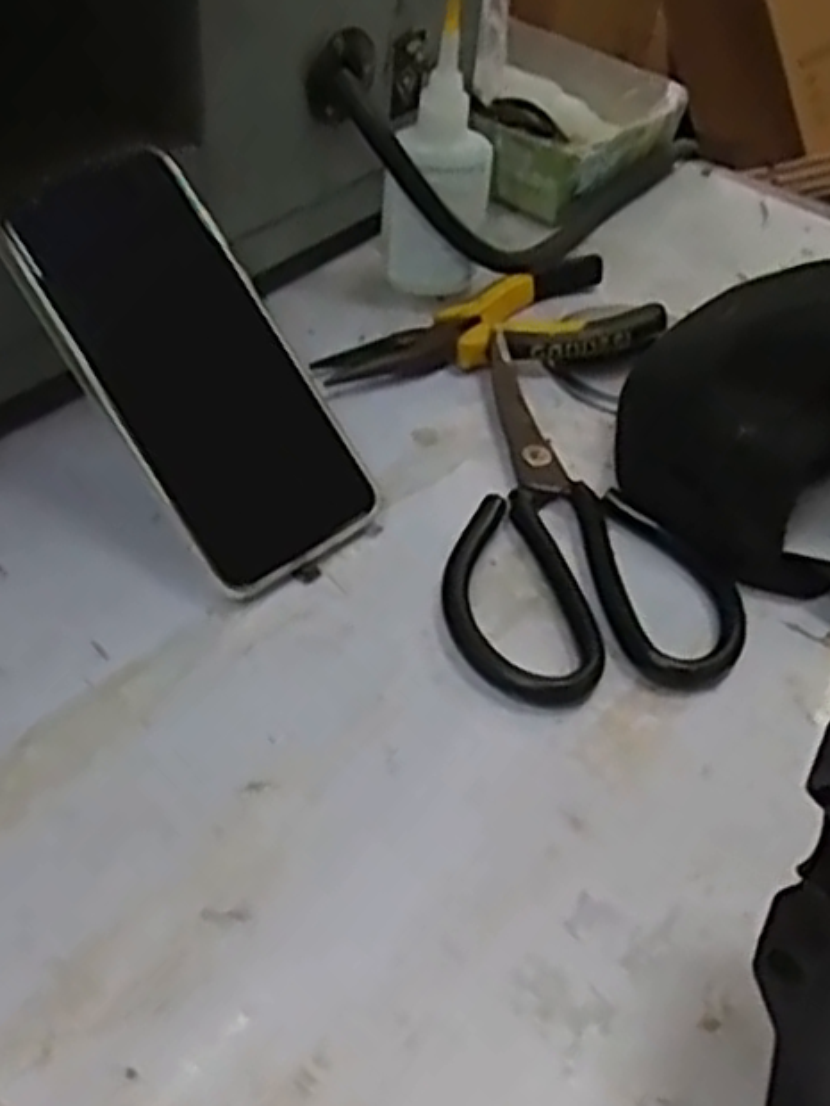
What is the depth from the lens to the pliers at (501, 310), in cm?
51.2
